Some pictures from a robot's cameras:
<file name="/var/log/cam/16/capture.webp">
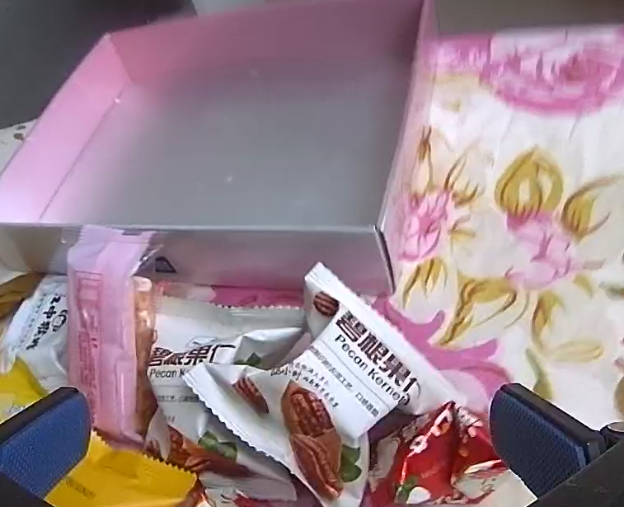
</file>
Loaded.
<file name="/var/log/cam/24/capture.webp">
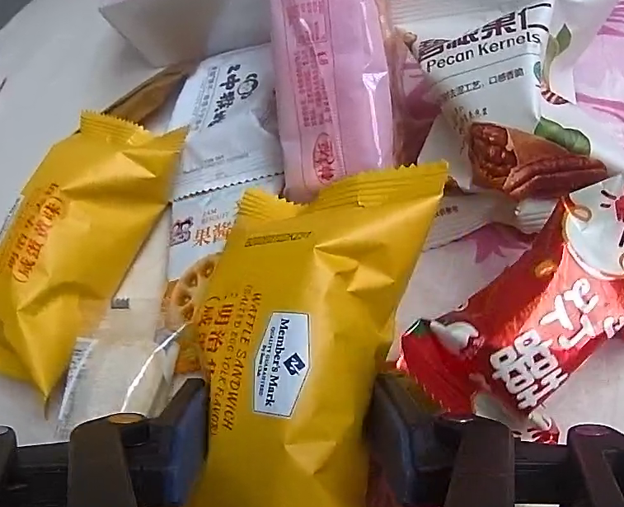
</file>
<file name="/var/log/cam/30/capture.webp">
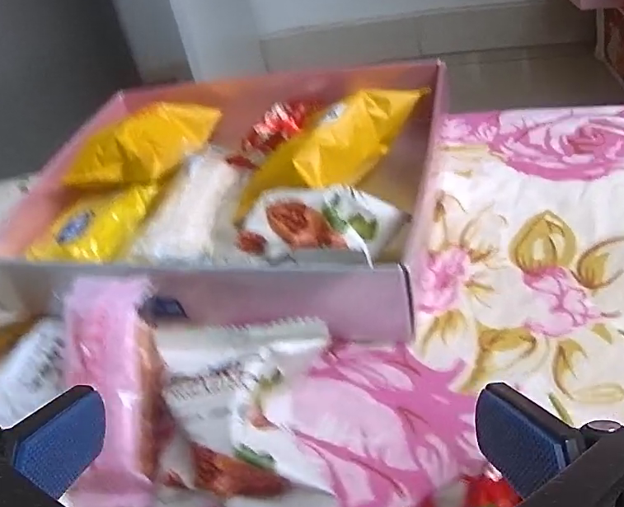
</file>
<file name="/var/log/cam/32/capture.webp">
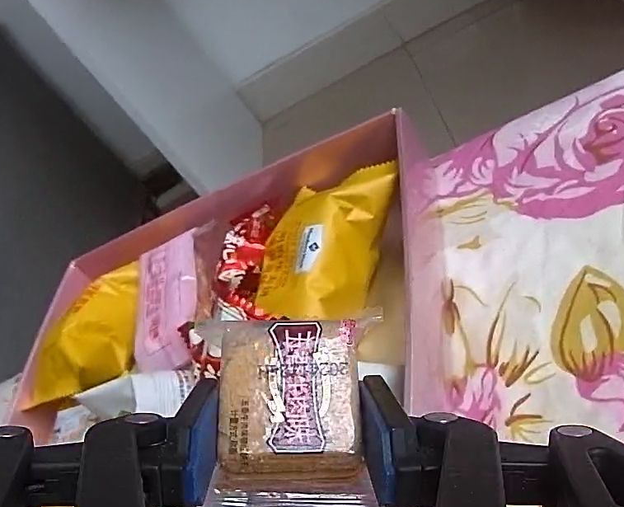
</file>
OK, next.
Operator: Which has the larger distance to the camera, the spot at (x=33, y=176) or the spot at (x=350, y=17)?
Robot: the spot at (x=350, y=17)
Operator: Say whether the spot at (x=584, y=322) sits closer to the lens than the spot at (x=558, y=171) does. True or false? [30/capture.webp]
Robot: true
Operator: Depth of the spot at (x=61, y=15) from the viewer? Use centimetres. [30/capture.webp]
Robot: about 89.3 centimeters
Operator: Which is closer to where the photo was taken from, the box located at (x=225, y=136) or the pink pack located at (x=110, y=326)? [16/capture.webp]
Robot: the pink pack
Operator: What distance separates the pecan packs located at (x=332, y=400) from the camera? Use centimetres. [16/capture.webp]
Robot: about 19.1 centimeters
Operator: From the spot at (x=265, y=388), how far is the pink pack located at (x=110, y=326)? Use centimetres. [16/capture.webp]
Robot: about 8.4 centimeters
